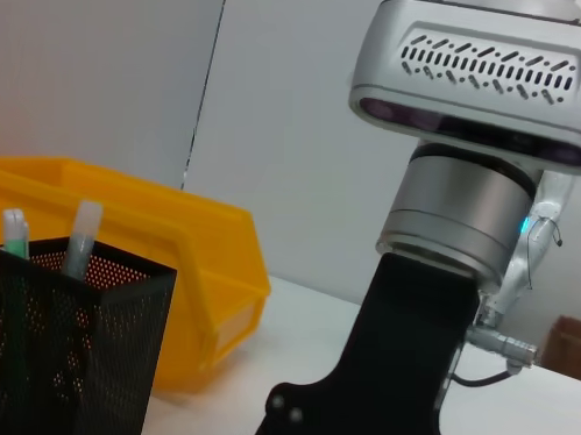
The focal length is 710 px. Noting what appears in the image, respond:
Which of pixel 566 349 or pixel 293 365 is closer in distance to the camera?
pixel 293 365

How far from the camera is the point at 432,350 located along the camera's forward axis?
276 mm

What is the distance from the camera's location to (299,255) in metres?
0.910

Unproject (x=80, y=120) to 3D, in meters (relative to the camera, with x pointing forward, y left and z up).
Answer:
(0.712, 0.211, 0.098)

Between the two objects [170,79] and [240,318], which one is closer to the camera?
[240,318]

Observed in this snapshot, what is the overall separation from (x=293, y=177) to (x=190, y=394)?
446 millimetres

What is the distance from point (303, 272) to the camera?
2.989 feet

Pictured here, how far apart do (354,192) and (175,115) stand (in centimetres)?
24.4

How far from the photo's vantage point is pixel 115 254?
1.352 feet

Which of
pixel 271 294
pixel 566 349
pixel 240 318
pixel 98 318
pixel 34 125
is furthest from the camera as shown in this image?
pixel 566 349

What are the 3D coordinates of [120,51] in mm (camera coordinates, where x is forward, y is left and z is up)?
(741, 178, 174)

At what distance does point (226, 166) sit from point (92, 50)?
0.277 metres

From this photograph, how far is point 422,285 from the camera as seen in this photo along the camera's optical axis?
282 mm

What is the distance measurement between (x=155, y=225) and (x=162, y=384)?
11.8 cm

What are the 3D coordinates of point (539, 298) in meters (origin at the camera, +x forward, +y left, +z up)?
(2.829, -0.971, -0.317)

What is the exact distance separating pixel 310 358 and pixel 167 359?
0.189 metres

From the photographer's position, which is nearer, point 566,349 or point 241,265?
point 241,265

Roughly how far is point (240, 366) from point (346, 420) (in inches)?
12.18

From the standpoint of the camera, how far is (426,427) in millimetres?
272

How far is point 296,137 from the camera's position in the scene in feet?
2.947

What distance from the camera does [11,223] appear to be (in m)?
0.353

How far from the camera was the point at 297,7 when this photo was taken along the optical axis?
882 millimetres

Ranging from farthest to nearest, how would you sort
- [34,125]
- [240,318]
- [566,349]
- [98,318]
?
[566,349] → [34,125] → [240,318] → [98,318]
